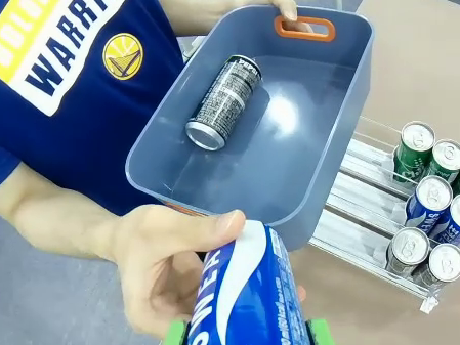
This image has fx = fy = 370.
Query: The black can: how wide? A rough figure will do.
Result: It measures about 5cm.
Query: Length of the straight line joining the tub at x=326, y=171 and the black can at x=225, y=100? A rough figure will do.
Result: 18cm
Query: Between the black can and the tub, which is at greater depth?
Result: The black can, I'd say.
